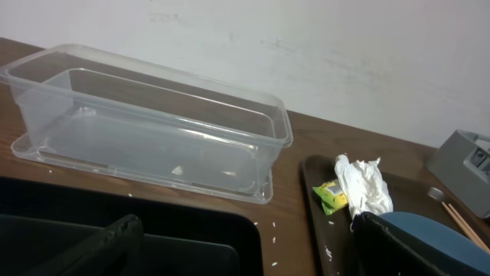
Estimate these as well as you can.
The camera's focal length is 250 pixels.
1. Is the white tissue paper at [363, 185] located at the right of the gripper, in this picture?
yes
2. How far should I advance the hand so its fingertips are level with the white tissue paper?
8.8 inches
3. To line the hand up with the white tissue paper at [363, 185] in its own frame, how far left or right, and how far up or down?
6.7 inches to the right; 5.8 inches down
